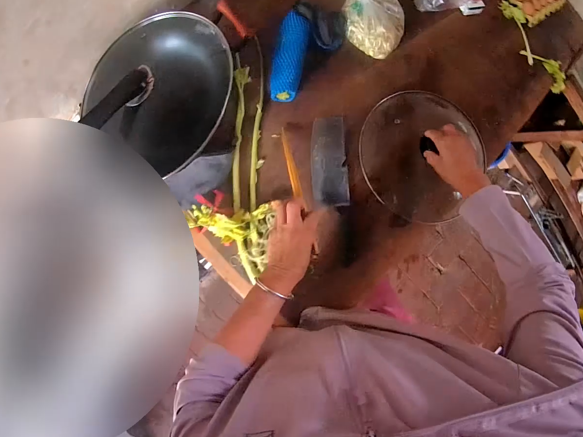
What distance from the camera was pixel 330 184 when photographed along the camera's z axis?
0.54 m

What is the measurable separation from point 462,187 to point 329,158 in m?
0.24

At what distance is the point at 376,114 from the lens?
540 mm

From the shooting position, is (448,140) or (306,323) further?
(306,323)

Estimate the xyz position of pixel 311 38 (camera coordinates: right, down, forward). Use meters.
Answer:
(0.027, -0.352, 0.515)

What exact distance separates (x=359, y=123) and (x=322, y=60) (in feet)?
0.49

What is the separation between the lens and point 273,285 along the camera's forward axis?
1.400 feet

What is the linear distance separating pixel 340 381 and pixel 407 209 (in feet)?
1.28

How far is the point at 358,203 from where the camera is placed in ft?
1.81

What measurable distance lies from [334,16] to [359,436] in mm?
681

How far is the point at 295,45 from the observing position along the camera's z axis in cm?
49.9

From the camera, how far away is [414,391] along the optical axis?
0.725 feet

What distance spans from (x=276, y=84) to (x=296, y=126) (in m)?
0.09

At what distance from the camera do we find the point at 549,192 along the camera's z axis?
123.9 cm

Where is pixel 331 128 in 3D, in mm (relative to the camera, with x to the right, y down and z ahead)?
(73, -167, 538)

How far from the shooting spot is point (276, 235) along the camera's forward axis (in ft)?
1.45

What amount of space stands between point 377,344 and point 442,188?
1.230ft

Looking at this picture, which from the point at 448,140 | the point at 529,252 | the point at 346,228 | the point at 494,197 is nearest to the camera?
the point at 529,252

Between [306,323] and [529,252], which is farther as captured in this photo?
[306,323]

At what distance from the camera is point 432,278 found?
49.39 inches

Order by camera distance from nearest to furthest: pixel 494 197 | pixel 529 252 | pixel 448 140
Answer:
pixel 529 252 < pixel 494 197 < pixel 448 140

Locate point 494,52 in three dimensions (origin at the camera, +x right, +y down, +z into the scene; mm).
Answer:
(471, -400, 515)
